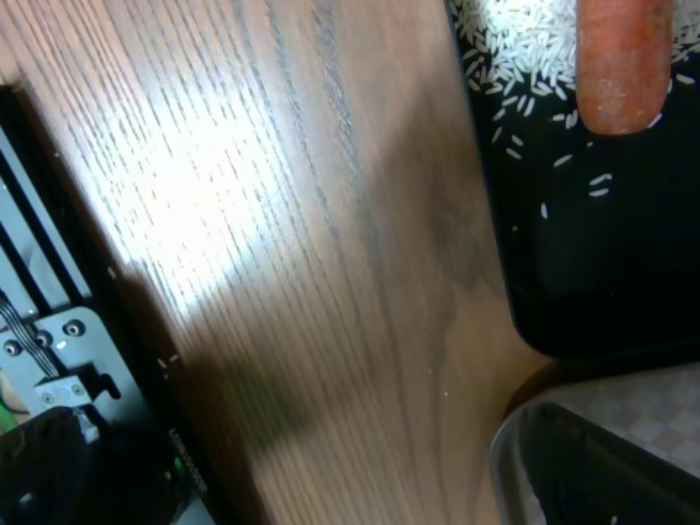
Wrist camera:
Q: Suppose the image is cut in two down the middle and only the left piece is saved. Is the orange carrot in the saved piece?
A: No
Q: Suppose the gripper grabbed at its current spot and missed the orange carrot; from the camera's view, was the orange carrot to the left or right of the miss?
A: Right
